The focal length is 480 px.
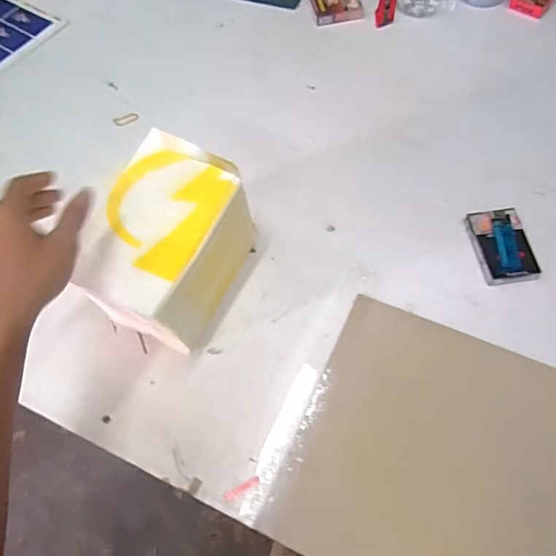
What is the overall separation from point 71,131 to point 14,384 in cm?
50.0

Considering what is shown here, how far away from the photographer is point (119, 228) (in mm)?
501

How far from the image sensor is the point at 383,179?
69.4 cm

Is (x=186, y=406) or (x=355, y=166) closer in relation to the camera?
(x=186, y=406)

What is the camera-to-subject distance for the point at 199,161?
52.3cm

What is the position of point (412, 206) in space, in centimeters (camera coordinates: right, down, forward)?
(18.8, -10.0, 67.1)

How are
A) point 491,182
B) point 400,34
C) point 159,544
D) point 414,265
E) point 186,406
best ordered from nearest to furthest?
point 186,406 < point 414,265 < point 491,182 < point 400,34 < point 159,544

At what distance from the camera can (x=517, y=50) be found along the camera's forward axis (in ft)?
2.717

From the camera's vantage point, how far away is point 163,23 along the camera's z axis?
88.8cm

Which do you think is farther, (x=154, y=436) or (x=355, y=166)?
(x=355, y=166)

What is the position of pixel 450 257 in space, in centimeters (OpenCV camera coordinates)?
(22.4, -2.7, 62.2)

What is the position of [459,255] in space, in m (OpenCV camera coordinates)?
(0.235, -0.030, 0.621)

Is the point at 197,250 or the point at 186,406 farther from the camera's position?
the point at 186,406

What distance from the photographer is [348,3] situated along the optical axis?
869 mm

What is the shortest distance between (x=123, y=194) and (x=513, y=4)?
794mm

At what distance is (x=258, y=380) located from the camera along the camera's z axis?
0.557 meters

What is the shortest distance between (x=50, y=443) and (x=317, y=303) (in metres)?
0.965

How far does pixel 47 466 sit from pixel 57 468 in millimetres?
25

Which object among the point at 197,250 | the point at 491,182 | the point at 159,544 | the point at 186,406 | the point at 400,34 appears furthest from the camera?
the point at 159,544

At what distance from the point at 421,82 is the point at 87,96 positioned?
55.0 cm

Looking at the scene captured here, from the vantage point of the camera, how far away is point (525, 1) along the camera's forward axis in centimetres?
85.3

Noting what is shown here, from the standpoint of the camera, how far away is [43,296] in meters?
0.402

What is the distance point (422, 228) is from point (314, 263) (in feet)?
0.518
